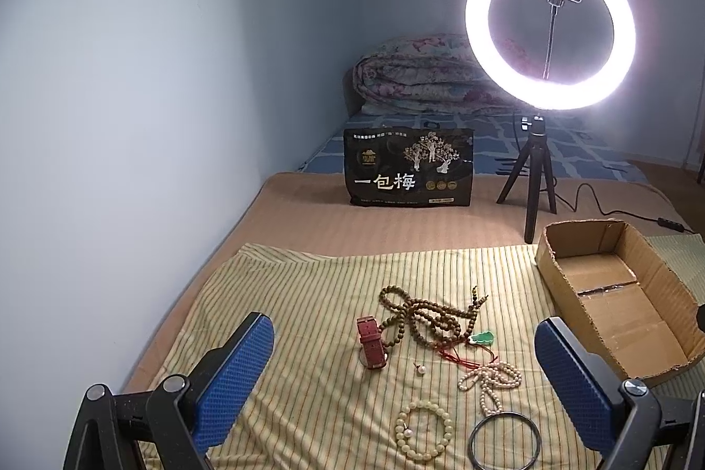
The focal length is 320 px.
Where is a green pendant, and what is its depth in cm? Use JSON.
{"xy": [483, 339], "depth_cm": 34.2}
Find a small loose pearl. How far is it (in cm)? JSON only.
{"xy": [422, 369], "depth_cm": 31.5}
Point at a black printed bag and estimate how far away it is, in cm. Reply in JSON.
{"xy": [409, 167], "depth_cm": 57.1}
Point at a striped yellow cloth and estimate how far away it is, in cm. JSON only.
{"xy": [296, 284], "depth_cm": 43.3}
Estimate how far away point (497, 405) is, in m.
0.273
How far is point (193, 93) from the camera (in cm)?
42.1
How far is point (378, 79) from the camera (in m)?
1.141
